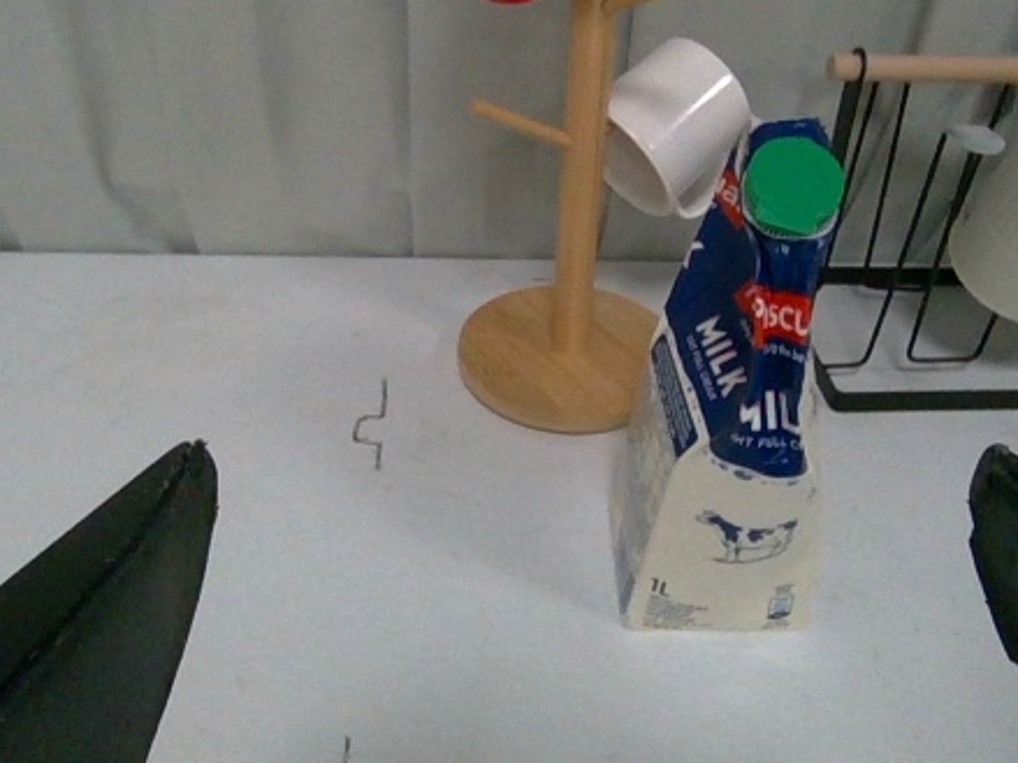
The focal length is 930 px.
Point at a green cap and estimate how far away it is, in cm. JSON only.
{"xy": [794, 175], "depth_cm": 29.1}
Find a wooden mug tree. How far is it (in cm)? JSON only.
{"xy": [550, 358], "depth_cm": 51.4}
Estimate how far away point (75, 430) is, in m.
0.48
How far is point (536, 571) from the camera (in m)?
0.41
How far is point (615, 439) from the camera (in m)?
0.48
